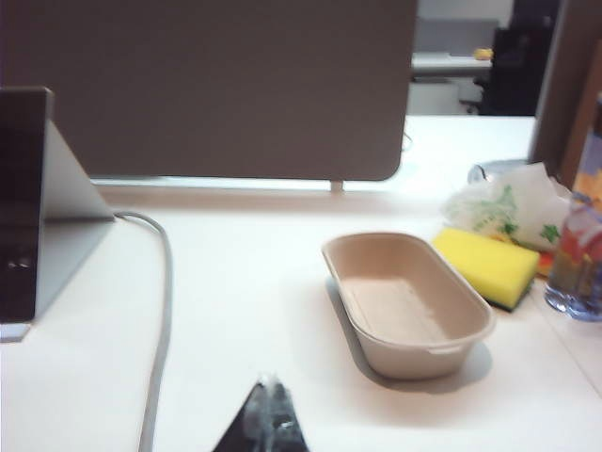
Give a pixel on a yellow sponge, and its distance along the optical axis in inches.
(x=484, y=266), 16.4 inches

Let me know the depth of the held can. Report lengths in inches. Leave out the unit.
Not in frame

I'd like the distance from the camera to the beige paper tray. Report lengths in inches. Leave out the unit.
16.2

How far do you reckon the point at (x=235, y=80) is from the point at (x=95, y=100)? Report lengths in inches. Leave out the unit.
8.8

